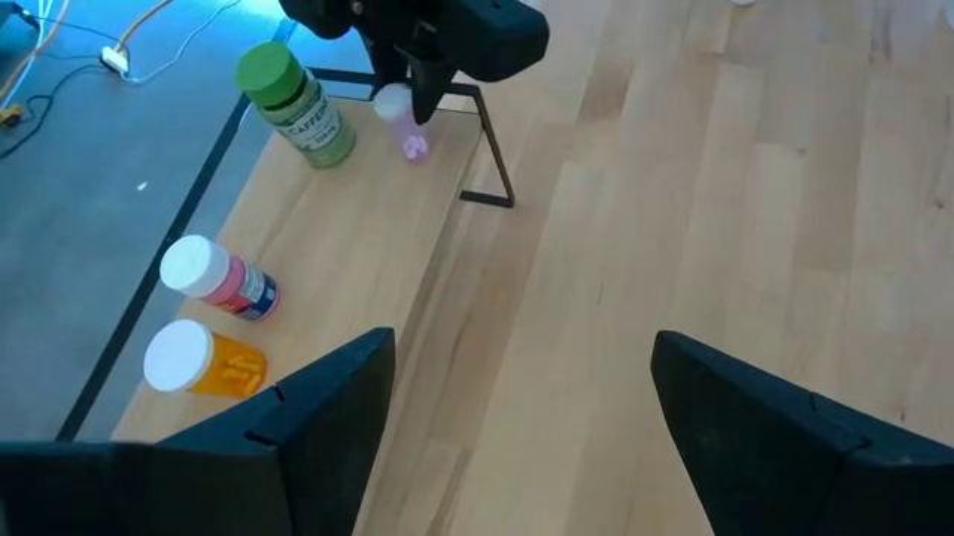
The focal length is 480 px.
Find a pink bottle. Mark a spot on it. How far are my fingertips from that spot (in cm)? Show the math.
Where the fingertips would meet: pixel (525, 357), depth: about 11.0 cm
Pink bottle: pixel (392, 99), depth: about 34.8 cm
Ahead = object depth - fingertip depth = 34.8 - 11.0 = 23.8 cm
Right of the fingertips: about -7.4 cm
Down from the fingertips: about -14.5 cm
Straight-line distance = sqrt(ahead^2 + right^2 + down^2) = sqrt(23.8^2 + (-7.4)^2 + (-14.5)^2) = 28.8 cm
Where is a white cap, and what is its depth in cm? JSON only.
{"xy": [176, 362], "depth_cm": 29.6}
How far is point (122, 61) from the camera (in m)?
1.924
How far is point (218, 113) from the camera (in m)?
1.773
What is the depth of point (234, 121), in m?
1.754
